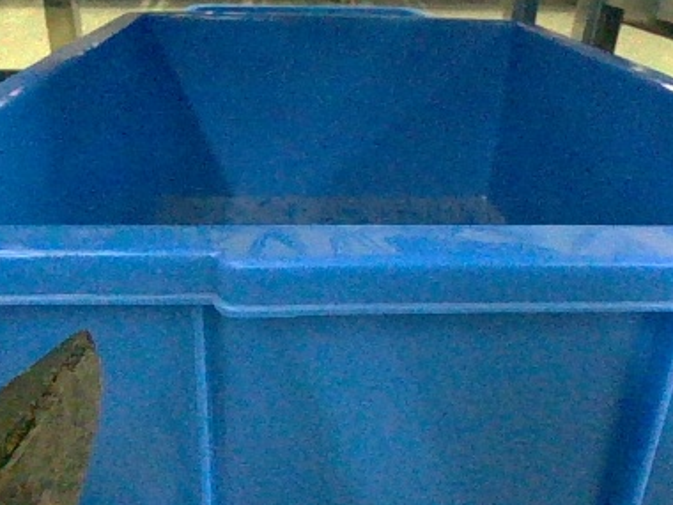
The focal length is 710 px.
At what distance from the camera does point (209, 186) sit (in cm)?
66.1

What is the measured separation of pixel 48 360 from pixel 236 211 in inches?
21.69

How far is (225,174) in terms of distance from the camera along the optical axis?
659 millimetres

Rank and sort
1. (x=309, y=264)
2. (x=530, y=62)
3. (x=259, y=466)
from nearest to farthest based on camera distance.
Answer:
1. (x=309, y=264)
2. (x=259, y=466)
3. (x=530, y=62)

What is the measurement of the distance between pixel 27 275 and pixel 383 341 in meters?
0.09

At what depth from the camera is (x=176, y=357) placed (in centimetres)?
19.5

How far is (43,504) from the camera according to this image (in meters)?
0.08

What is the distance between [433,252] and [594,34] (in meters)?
0.89

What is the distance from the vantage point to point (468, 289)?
0.18m

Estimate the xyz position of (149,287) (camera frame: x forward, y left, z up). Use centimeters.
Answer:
(17.8, 4.7, -0.9)

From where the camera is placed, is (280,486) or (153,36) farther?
(153,36)

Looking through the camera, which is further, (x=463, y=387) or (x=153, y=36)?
(x=153, y=36)

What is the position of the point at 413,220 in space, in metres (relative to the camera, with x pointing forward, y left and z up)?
(0.632, -0.069, 0.029)

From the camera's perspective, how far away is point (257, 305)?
0.582 ft

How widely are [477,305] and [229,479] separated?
0.307 feet

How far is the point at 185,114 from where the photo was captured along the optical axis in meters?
0.63

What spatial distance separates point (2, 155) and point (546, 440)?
240 mm

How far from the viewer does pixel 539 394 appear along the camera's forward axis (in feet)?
0.69

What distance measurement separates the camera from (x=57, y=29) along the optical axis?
93.6cm

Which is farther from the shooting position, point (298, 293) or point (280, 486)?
point (280, 486)

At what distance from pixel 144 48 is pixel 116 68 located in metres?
0.10

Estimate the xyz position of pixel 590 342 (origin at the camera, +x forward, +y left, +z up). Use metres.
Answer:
(0.202, -0.072, -0.025)

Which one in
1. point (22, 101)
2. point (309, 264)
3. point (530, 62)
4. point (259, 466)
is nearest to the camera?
point (309, 264)
